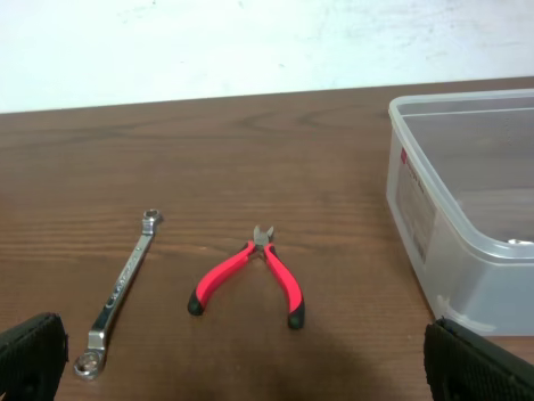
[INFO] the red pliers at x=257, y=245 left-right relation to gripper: Right.
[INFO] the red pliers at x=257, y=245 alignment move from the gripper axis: Right: 0.011 m; down: 0.104 m.
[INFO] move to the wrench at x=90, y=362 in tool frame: Left: 0.107 m; down: 0.137 m; forward: 0.110 m.
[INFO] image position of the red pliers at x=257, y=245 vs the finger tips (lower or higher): Higher.
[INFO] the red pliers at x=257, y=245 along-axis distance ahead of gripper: 0.209 m.
